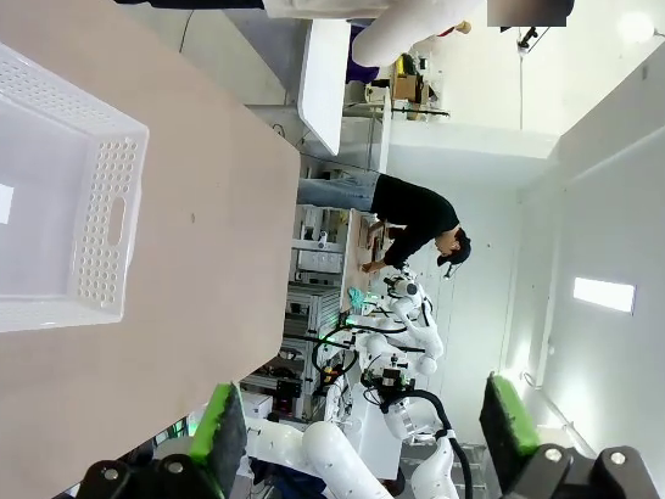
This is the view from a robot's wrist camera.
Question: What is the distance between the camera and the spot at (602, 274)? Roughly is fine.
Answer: 2.5 m

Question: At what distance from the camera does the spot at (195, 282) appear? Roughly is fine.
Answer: 0.7 m

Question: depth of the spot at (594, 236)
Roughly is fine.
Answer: 2.7 m

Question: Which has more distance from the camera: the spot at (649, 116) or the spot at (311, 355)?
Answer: the spot at (311, 355)

